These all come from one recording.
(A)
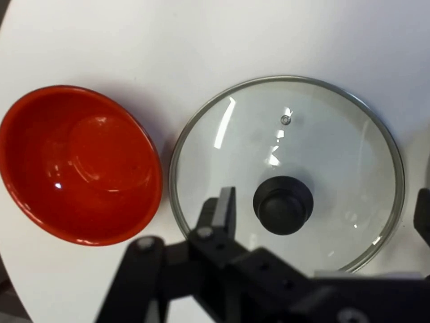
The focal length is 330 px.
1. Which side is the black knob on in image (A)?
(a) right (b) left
a
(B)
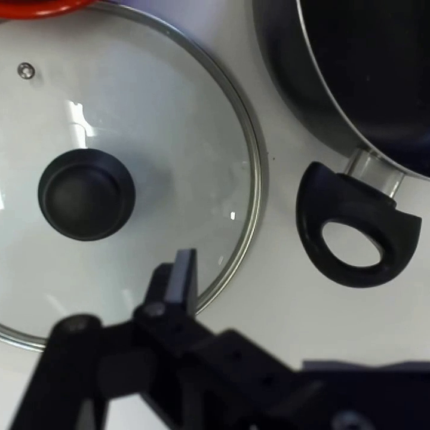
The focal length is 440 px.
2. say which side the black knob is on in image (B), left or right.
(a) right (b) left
b
